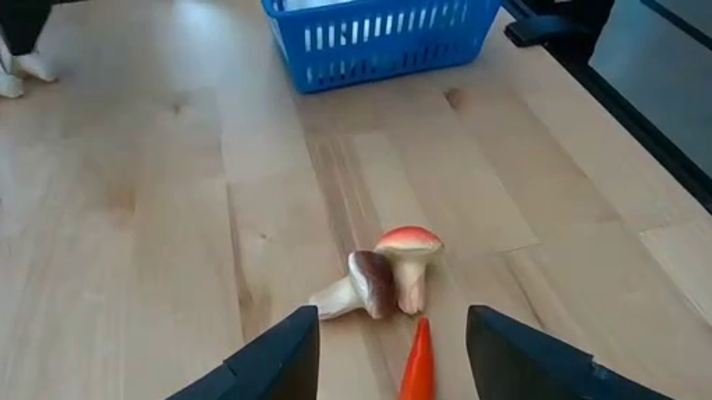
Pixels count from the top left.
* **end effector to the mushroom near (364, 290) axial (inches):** 2.4
